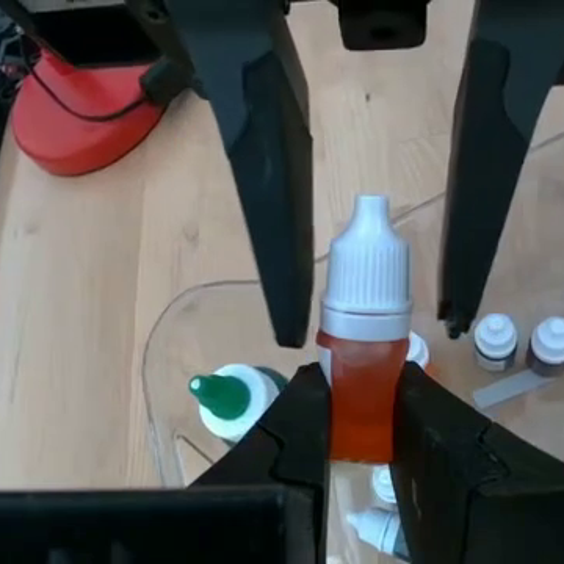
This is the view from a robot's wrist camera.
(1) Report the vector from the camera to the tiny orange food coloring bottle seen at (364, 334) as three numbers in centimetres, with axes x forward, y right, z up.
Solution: 9.2, 1.1, -0.8
